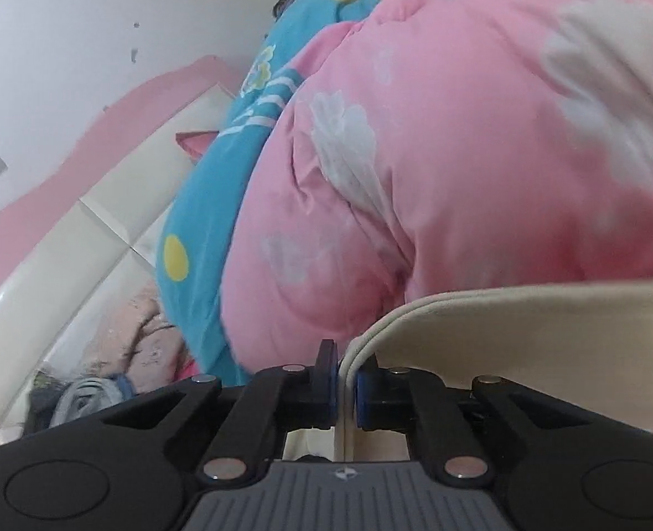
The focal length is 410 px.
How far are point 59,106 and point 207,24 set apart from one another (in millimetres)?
708

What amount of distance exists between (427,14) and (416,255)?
0.159 m

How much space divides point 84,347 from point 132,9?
46.79 inches

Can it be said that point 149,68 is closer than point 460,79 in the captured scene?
No

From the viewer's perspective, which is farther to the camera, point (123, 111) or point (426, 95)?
point (123, 111)

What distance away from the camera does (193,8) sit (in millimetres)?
1368

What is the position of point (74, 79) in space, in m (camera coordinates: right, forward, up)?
(-0.796, 1.026, 0.567)

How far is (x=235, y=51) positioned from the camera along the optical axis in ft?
4.763

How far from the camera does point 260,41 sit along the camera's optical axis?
1555mm

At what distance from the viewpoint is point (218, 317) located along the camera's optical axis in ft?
1.342

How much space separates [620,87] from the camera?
0.155 m

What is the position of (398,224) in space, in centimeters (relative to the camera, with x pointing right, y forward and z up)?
(4.7, 26.9, 2.7)

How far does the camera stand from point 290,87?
15.54 inches

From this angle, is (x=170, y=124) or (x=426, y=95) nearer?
(x=426, y=95)

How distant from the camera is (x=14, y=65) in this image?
89.0cm

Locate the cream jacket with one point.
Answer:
(571, 309)

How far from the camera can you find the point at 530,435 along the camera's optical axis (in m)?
0.063

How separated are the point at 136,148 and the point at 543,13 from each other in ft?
3.633
